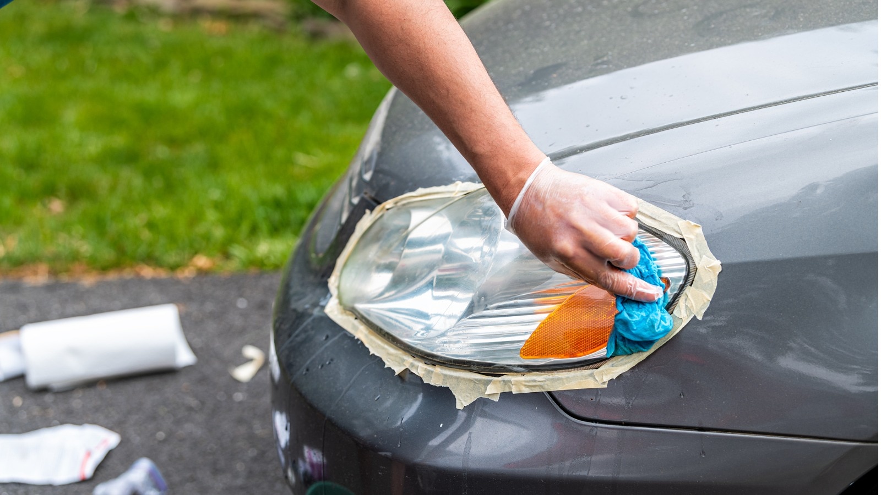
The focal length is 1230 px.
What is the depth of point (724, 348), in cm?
134.8
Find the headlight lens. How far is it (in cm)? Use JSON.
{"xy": [478, 289], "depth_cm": 148.6}
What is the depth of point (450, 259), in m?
1.537
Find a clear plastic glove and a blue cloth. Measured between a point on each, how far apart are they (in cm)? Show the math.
Clear plastic glove: at (580, 229), depth ≈ 131.1 cm
Blue cloth: at (640, 313), depth ≈ 134.4 cm
Difference across the image ≈ 11.5 cm
Depth difference = 134.4 − 131.1 = 3.3 cm
Total distance = √(difference across the image² + depth difference²) = √(11.5² + 3.3²) = 12.0 cm
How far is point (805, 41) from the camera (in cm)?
154.3
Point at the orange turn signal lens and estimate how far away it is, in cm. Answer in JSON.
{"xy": [574, 326], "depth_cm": 140.2}
